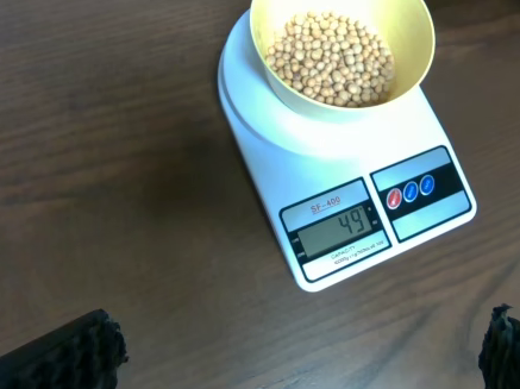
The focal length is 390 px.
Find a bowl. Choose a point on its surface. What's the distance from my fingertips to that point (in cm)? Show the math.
Where the fingertips would meet: pixel (301, 339), depth ≈ 9.5 cm
Bowl: pixel (390, 10), depth ≈ 27.3 cm
Forward = object depth - fingertip depth = 27.3 - 9.5 = 17.8 cm
Right of the fingertips ≈ 6.1 cm
Down from the fingertips ≈ -17.1 cm
Distance = √(forward² + right² + down²) = √(17.8² + 6.1² + (-17.1)²) = 25.4 cm
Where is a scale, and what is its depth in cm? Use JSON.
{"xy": [362, 183], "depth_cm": 28.1}
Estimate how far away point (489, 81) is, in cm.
34.5
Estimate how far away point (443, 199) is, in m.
0.290
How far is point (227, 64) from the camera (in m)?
0.273
